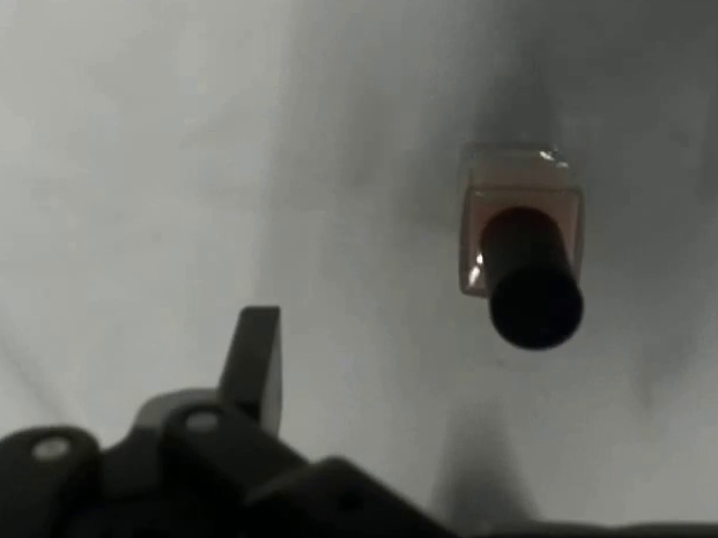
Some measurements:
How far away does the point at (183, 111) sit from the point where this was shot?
23.3 centimetres.
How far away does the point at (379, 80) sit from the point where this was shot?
22.4 centimetres.
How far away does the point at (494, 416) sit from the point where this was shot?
25.3 centimetres.
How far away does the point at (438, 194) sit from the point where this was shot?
23.3 centimetres.
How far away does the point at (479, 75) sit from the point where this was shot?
22.1 centimetres.
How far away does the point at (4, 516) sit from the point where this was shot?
9.6 centimetres.
